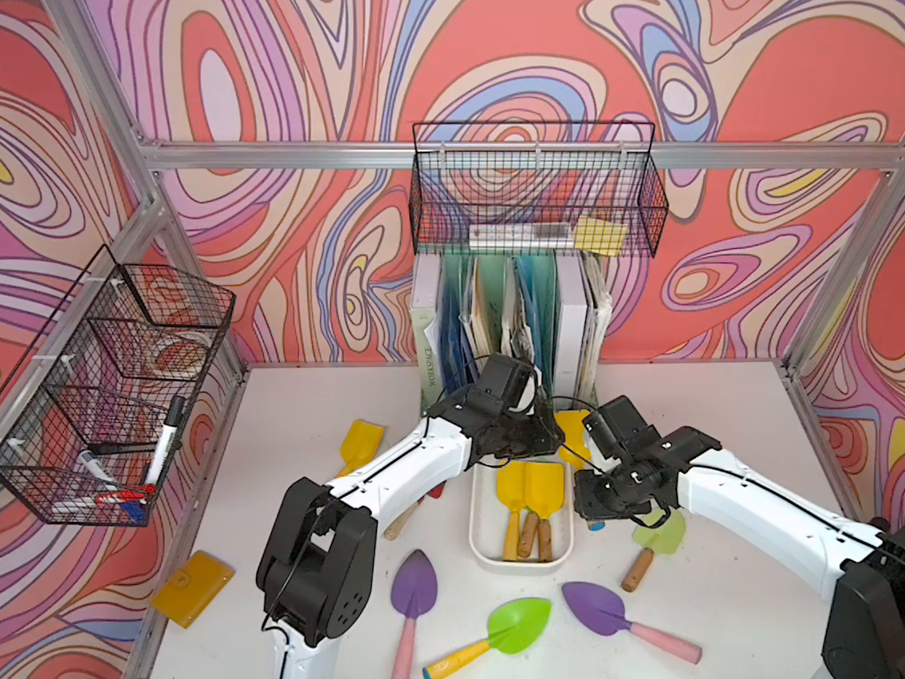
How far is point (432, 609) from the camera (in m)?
0.901
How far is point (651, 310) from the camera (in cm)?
117.3
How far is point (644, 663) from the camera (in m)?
0.849
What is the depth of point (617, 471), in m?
0.728
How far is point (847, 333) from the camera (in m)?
1.099
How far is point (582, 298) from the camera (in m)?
0.956
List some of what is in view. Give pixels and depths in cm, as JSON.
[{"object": "yellow shovel wooden handle", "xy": [545, 535], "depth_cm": 95.8}, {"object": "green scoop yellow handle", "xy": [515, 625], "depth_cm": 88.0}, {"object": "red shovel wooden handle", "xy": [393, 530], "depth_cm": 94.4}]
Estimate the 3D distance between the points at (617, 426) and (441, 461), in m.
0.214
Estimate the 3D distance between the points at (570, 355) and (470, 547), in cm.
37.7
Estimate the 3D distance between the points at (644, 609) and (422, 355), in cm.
54.5
